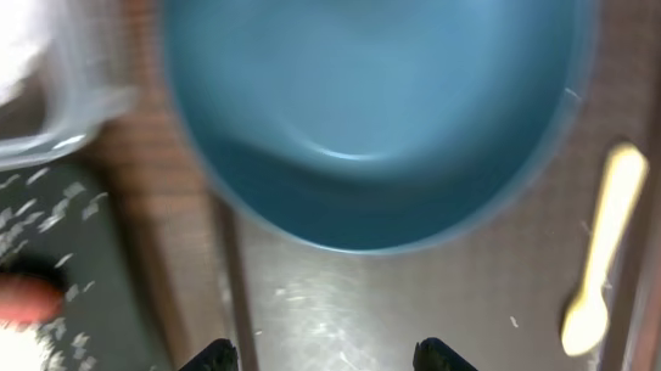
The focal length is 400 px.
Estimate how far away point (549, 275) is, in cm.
28.8
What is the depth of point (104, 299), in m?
0.25
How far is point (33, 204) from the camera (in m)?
0.22
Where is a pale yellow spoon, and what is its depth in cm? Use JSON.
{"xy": [583, 329], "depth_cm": 30.0}
